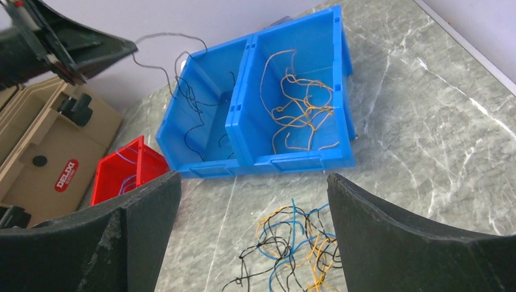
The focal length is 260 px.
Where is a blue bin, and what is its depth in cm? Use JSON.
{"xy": [310, 34], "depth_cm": 44.2}
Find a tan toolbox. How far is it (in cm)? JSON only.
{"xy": [56, 150], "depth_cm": 57.4}
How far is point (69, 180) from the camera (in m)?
0.600
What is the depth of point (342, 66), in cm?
34.5
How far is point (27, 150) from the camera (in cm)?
52.0
